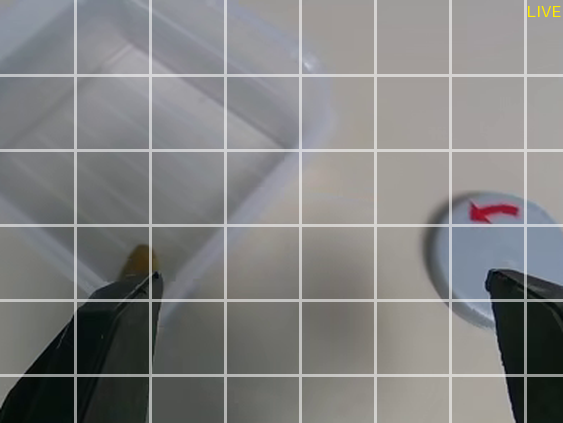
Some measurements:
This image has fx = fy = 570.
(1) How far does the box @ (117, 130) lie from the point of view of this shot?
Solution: 221mm.
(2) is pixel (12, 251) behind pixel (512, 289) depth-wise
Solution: Yes.
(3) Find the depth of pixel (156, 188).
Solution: 209mm.
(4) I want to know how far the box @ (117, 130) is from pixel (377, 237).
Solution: 108mm.
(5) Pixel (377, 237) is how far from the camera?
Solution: 204mm.
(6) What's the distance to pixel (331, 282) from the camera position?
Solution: 195mm.
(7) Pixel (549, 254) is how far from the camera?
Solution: 196mm.
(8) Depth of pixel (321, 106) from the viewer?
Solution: 221mm.
